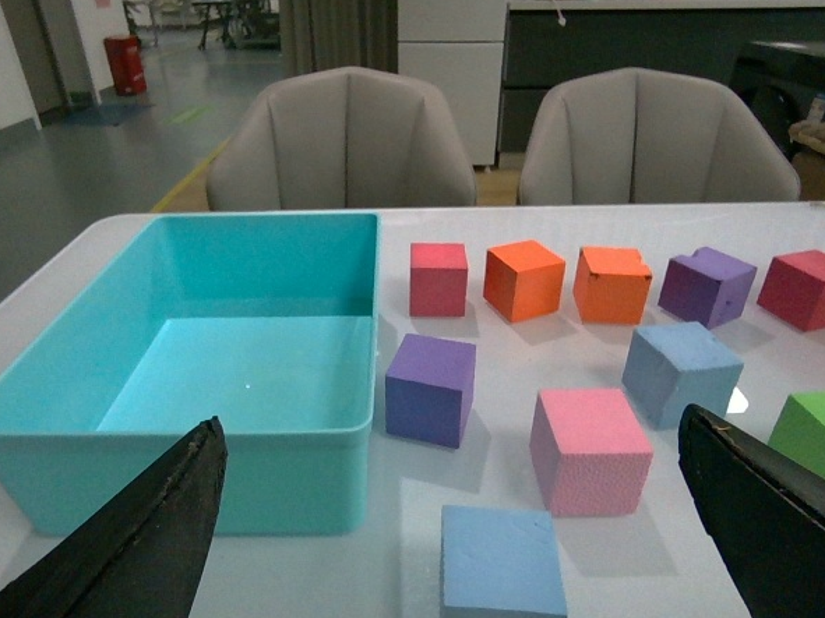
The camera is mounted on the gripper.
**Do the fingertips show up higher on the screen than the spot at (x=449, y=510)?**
yes

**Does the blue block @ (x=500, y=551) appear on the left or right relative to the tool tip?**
right

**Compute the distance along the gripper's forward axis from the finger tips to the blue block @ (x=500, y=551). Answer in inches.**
4.1

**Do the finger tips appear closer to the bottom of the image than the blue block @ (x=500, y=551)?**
no

